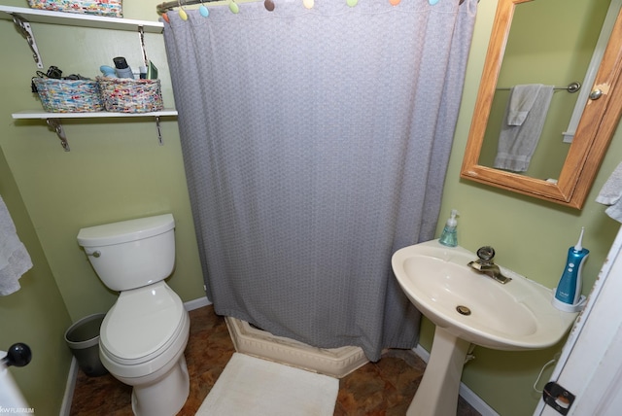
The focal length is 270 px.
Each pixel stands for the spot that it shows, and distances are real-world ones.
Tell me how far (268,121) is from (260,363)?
54.5 inches

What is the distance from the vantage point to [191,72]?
1362mm

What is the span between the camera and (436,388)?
119cm

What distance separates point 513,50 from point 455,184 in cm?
55

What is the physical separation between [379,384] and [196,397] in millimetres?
993

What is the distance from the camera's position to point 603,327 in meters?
0.44

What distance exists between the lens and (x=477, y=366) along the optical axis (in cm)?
134

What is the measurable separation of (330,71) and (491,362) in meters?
1.50

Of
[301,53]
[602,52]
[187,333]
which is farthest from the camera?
[187,333]

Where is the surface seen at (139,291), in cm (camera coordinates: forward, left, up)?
(153, 96, -47)

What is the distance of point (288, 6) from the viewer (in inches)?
43.3

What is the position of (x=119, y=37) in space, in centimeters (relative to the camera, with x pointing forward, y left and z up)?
(135, 95, 84)

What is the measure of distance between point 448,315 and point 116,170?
175cm

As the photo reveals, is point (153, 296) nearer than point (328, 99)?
No

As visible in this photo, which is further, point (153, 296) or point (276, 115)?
point (153, 296)

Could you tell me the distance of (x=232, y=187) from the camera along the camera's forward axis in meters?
1.49

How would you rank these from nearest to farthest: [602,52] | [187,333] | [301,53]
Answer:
[602,52]
[301,53]
[187,333]

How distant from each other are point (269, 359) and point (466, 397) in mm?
1083

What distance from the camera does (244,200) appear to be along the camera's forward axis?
4.92 feet

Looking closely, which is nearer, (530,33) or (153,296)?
(530,33)

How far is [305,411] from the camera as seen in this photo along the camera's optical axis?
54.7 inches

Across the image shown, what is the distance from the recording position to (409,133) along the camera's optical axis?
3.87ft

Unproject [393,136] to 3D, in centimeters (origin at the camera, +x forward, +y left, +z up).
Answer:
(113, -34, 30)
